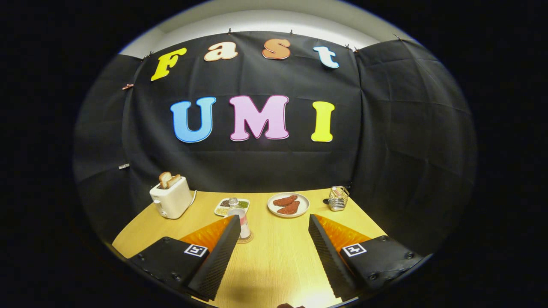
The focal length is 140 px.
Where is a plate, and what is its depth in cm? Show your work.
Pixel: (305, 203)
Edges: (267, 205), (309, 205)
Size in the image = 309 − 267 = 42 px
True size ≈ 18.9 cm
Depth = focal length × true size / size in the image = 140 × 18.9 / 42 = 63.0 cm
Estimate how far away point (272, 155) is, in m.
0.823
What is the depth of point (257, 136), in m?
0.783
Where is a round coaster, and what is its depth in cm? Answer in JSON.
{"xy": [242, 241], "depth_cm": 39.1}
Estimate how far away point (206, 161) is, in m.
0.784
